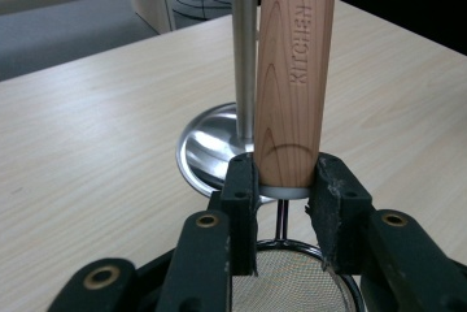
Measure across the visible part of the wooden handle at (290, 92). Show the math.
Physical size ≈ 2.2 cm
Endpoints: (257, 90), (323, 94)
Size in the image = sqrt((323 - 257)^2 + (94 - 90)^2) = 66 px
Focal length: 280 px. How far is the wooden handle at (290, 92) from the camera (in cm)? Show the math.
Depth = focal length * physical size / size in the image = 280 * 2.2 / 66 = 9.3 cm
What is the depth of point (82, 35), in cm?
167.9
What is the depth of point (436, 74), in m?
0.429
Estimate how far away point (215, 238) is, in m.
0.064
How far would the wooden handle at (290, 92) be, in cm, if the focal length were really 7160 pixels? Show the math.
Depth = focal length * physical size / size in the image = 7160 * 2.2 / 66 = 238.7 cm
